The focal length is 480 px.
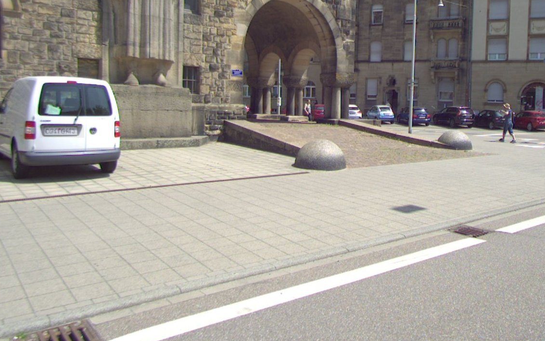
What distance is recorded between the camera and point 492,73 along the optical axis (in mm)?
40661

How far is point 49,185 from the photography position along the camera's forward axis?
8677 millimetres

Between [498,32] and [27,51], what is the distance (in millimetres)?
39519

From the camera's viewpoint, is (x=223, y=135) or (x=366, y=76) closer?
(x=223, y=135)

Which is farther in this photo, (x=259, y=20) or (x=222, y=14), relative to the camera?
(x=259, y=20)

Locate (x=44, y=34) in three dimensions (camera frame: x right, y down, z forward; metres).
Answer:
(-6.09, -3.52, 13.29)

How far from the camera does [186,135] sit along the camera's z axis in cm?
1527

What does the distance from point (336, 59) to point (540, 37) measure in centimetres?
2902

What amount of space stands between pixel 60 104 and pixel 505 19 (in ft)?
134

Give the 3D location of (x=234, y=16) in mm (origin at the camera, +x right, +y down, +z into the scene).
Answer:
(-1321, -5120, 16323)

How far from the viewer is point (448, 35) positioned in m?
42.2

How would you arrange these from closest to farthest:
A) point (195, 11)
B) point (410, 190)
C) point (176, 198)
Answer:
point (176, 198)
point (410, 190)
point (195, 11)

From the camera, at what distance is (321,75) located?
19969 millimetres

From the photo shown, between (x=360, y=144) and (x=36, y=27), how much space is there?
32.5 feet

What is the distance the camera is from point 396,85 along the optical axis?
149ft

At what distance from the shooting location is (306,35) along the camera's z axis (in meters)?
20.7

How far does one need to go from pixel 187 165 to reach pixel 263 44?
13.9 meters

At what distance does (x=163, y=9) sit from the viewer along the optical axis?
47.6 feet

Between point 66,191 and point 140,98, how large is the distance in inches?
259

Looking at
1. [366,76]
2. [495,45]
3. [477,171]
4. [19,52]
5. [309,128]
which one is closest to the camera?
[477,171]

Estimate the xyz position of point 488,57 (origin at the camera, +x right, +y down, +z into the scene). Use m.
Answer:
(19.57, -9.75, 40.70)

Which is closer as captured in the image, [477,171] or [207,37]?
[477,171]

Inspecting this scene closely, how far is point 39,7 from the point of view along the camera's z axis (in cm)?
1312
